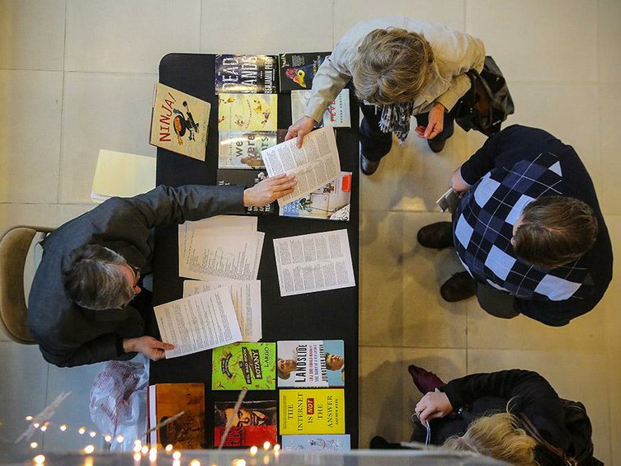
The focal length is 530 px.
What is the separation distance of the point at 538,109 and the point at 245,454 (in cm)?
224

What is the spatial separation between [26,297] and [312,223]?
153 centimetres

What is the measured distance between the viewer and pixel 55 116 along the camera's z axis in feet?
8.67

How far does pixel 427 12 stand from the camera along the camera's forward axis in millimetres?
2686

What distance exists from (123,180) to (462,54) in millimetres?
1678

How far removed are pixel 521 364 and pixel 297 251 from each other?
4.51ft

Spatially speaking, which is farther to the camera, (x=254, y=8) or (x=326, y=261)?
(x=254, y=8)

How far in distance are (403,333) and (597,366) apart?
0.95 meters

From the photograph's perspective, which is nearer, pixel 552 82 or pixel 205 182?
pixel 205 182

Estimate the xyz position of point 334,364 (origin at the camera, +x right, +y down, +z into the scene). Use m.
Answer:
(0.09, 0.47, 1.92)

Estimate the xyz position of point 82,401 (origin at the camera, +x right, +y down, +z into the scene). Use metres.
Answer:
(-1.08, 0.80, 2.52)

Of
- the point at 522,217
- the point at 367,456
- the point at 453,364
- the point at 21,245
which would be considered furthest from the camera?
the point at 453,364

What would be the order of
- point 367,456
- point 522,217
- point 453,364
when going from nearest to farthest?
point 367,456 → point 522,217 → point 453,364

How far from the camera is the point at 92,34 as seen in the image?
266 centimetres

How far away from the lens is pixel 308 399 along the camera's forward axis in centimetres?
191

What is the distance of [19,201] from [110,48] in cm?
88

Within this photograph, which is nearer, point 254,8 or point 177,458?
point 177,458

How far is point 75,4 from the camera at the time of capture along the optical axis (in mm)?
2661

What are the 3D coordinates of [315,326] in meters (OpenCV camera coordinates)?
(0.02, 0.34, 1.92)

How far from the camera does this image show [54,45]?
8.71 feet

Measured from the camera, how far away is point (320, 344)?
1914mm

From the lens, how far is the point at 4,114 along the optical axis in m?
2.63

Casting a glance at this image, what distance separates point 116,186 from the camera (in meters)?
2.59
